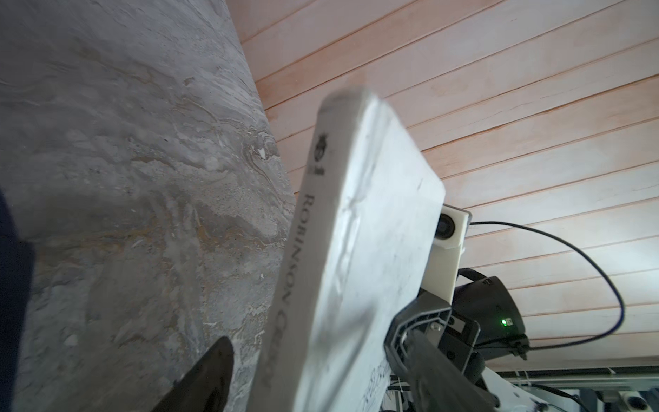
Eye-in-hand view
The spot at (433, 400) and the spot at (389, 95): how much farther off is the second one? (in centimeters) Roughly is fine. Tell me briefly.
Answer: 41 cm more distance.
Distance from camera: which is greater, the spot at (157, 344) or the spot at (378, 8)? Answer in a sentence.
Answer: The spot at (378, 8) is deeper.
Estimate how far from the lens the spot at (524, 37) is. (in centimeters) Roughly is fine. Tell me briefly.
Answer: Maybe 42 cm.
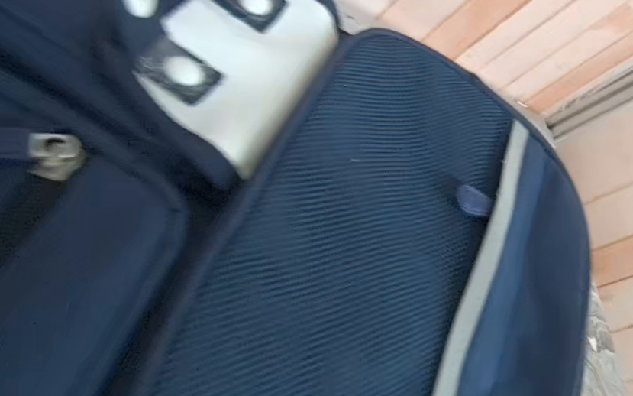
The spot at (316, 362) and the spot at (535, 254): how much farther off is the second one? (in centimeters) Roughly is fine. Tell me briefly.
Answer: 5 cm more distance.
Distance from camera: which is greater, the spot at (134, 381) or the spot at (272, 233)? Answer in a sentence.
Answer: The spot at (272, 233) is deeper.
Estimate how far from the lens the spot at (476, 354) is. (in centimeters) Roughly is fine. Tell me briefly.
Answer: Maybe 22 cm.
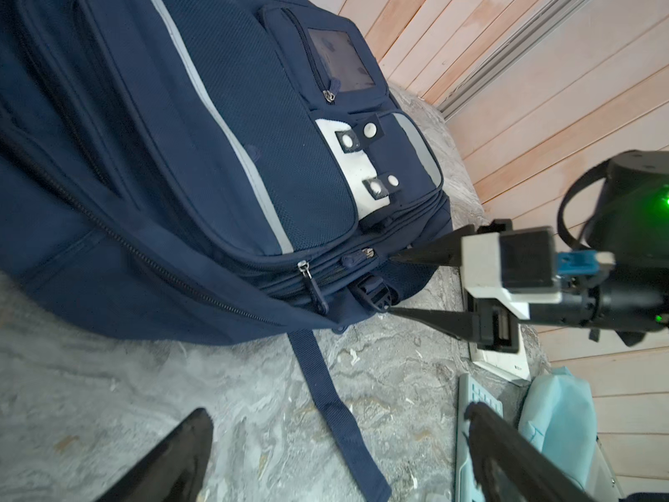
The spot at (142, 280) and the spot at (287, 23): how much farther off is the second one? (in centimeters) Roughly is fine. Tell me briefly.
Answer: 16 cm more distance.
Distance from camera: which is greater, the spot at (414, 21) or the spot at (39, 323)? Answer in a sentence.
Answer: The spot at (414, 21) is deeper.
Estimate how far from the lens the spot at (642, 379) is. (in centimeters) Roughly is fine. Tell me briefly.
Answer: Maybe 54 cm.
